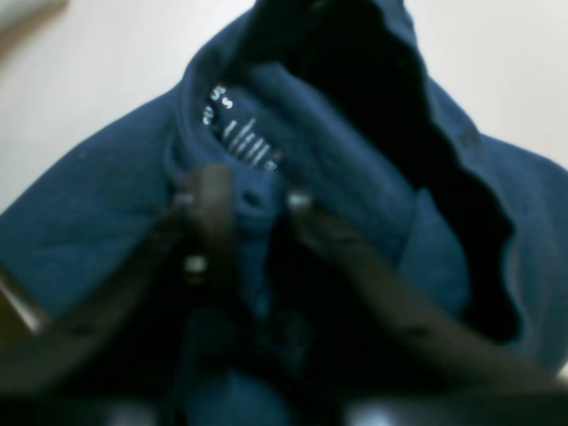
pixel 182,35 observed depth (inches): 7.3
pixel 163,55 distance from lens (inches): 7.1
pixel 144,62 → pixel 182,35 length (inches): 1.1
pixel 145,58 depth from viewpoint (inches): 7.1
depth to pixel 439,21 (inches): 8.0
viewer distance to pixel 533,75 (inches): 8.0
